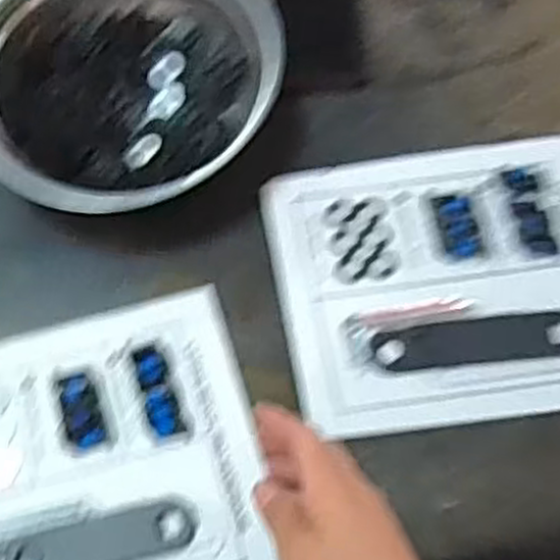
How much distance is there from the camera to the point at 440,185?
1.878 ft

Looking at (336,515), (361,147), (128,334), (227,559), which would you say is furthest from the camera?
(361,147)

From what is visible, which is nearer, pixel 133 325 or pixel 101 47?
pixel 133 325

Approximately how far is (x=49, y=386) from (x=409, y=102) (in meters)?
0.338

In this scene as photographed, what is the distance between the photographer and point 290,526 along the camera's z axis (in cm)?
40.1

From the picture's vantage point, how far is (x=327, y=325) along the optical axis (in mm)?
530

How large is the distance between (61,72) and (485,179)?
1.060 feet

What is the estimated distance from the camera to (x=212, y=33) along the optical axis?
1.956 feet

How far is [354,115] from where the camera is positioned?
0.601m

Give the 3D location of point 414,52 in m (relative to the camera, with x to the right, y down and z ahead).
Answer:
(0.103, -0.178, 0.626)

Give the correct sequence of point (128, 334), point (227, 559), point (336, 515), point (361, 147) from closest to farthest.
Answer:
1. point (336, 515)
2. point (227, 559)
3. point (128, 334)
4. point (361, 147)

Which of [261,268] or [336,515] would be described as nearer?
[336,515]

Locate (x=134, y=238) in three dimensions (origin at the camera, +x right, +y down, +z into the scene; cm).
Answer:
(-10.4, -3.0, 55.4)

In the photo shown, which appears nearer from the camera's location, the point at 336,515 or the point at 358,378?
the point at 336,515

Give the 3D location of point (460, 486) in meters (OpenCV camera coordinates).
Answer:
(0.105, 0.122, 0.495)

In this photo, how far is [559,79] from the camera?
0.622 meters

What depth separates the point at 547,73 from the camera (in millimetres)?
623

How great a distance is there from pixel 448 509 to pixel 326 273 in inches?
6.48

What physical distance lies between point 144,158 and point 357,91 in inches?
6.84

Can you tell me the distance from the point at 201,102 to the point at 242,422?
9.51 inches

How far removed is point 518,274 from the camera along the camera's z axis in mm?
551

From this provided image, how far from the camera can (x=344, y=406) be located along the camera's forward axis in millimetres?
508

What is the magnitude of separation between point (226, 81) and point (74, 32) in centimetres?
13.1
